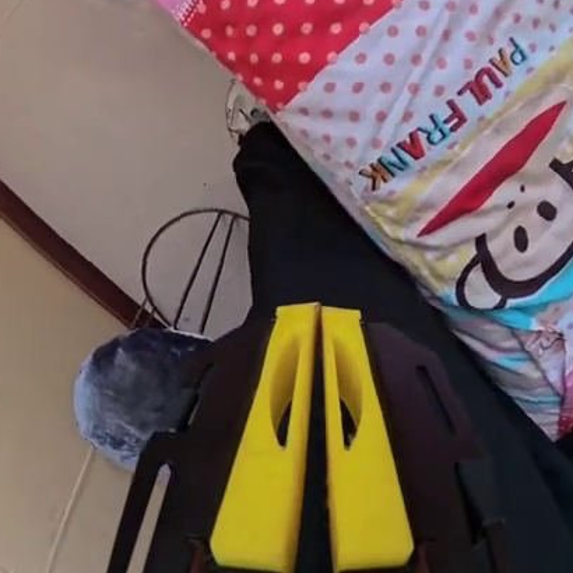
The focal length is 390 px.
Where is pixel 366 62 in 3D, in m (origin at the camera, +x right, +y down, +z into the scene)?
(0.052, -0.153, 0.242)

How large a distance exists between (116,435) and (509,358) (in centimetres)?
54.9

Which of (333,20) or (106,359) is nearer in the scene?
(333,20)

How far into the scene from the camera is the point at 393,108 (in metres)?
0.26

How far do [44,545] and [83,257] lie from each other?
0.69 metres

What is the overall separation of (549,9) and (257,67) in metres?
0.23

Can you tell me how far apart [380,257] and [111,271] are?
2.716 ft

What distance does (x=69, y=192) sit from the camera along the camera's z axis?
0.88m

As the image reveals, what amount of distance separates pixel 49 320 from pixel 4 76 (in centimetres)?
60.0

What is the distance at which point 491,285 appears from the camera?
1.048 feet

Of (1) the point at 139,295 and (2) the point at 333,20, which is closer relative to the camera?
(2) the point at 333,20

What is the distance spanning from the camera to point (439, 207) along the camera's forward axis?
0.29m

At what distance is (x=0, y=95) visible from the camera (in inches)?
29.93

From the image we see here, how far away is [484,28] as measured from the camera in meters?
0.23

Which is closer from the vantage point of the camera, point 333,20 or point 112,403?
point 333,20

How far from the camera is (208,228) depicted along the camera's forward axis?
2.988 ft

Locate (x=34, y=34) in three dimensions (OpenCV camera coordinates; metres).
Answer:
(-0.579, -0.578, 0.693)

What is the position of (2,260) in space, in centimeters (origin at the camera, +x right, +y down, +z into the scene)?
(-62.5, -6.7, 74.3)

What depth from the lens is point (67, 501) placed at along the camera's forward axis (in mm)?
548

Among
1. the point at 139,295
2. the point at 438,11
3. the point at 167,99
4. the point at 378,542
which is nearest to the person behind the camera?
the point at 378,542

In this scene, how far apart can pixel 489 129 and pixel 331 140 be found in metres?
0.12

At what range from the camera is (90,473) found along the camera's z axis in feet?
2.02

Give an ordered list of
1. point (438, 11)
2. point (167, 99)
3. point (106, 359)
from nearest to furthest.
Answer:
point (438, 11) → point (106, 359) → point (167, 99)
